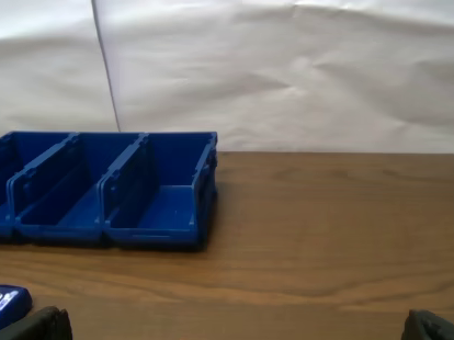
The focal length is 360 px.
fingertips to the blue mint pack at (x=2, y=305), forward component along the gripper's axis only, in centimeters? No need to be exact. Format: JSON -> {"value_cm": 14}
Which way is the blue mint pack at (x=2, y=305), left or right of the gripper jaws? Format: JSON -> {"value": "left"}
